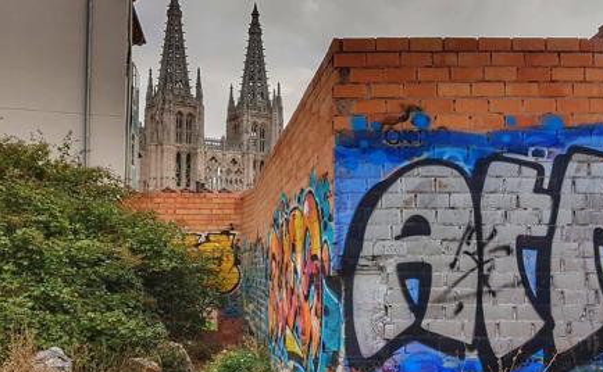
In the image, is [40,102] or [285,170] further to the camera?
[40,102]

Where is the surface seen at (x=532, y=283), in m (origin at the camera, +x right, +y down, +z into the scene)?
(1.56, 0.66, 4.28)

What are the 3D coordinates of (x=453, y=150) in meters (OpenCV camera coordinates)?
(1.03, -0.24, 4.34)

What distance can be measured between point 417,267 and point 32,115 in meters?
11.9

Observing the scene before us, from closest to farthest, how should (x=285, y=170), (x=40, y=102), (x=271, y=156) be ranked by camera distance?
(x=285, y=170) < (x=271, y=156) < (x=40, y=102)

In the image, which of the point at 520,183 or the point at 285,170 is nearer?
the point at 520,183

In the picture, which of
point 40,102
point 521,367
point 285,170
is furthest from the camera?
point 40,102

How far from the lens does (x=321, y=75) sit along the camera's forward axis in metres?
4.88

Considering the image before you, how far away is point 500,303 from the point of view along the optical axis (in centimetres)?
425

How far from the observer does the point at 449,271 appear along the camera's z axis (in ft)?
14.0

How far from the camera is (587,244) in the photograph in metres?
4.33

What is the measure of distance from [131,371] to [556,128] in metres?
5.06

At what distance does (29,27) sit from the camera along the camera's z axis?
1400 centimetres

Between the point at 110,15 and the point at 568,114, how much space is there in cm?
1220

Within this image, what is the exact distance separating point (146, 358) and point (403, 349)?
415 centimetres

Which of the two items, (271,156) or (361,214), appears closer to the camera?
(361,214)

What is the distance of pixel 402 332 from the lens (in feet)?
13.8

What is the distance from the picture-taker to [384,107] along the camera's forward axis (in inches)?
171

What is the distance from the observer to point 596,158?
4378 mm

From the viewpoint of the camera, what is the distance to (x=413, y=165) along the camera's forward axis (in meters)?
4.32

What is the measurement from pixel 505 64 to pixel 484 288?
1.53 metres

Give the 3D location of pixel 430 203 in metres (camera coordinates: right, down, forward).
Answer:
(0.86, 0.12, 4.30)

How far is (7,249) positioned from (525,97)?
589 cm
